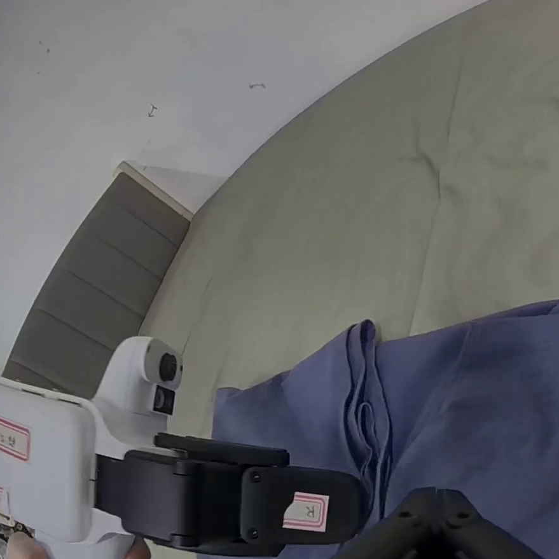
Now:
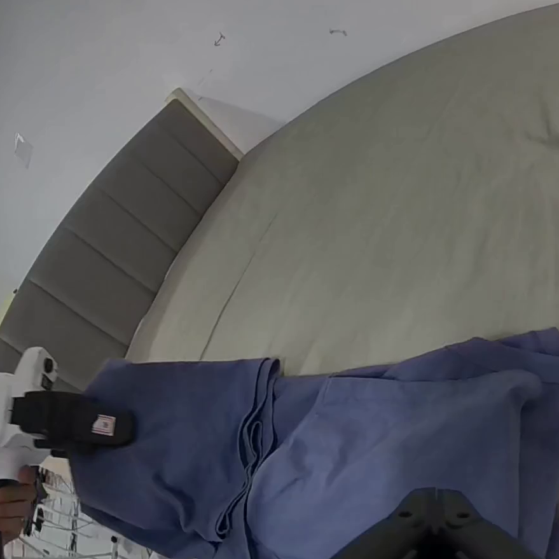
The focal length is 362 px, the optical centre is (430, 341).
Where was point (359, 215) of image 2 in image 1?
[273, 260]
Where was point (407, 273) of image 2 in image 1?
[303, 305]
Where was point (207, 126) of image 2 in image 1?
[155, 193]
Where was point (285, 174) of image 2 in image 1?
[223, 230]
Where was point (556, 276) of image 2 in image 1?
[409, 283]
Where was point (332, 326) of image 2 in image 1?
[252, 361]
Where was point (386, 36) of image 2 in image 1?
[302, 80]
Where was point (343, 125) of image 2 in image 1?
[267, 175]
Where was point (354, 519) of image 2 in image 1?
hidden
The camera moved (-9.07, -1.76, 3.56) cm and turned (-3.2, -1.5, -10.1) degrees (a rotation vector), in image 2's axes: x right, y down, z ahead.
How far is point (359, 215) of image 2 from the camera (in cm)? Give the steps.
In image 1: (273, 260)
Lens distortion: too large to triangulate
Estimated depth ≈ 41.6 cm
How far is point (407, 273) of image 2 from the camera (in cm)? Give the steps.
In image 1: (303, 305)
Lens distortion: too large to triangulate
Estimated depth ≈ 32.2 cm
